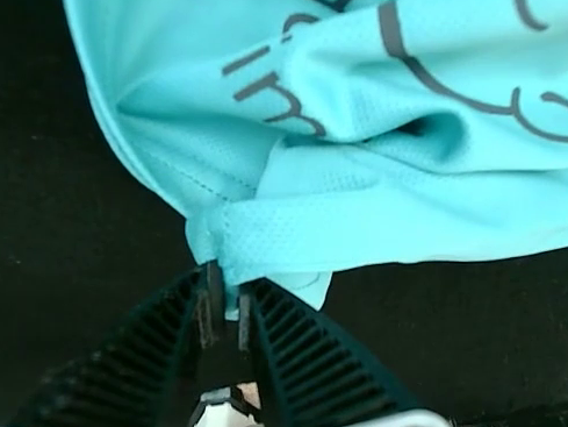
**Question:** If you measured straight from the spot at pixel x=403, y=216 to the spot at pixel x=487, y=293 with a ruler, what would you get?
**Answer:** Approximately 2.7 inches

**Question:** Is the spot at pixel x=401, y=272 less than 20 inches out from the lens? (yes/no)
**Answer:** Yes

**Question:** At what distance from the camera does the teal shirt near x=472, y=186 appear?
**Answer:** Approximately 5.9 inches

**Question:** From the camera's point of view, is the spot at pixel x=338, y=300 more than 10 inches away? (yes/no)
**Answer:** No

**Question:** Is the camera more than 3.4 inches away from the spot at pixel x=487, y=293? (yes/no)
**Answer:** Yes

